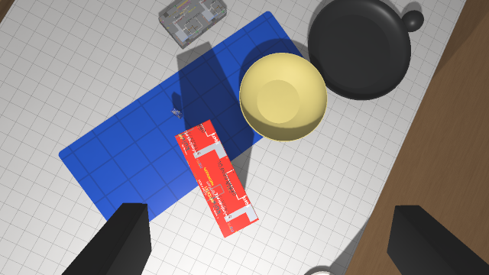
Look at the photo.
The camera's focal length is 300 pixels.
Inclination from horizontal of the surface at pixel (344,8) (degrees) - 25 degrees
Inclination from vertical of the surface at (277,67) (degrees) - 52 degrees
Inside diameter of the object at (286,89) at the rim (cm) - 16.3 centimetres
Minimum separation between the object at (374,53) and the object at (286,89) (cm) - 0.8 centimetres
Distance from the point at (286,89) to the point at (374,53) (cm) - 20.5 centimetres
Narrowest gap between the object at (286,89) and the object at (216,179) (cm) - 6.5 centimetres
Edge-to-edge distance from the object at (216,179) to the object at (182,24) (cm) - 16.9 centimetres
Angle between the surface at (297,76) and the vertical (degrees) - 57 degrees
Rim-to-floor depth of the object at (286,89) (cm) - 4.7 centimetres
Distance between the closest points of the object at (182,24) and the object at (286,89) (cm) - 11.9 centimetres
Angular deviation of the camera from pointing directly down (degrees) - 7 degrees
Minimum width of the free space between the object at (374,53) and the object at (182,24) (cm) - 16.6 centimetres
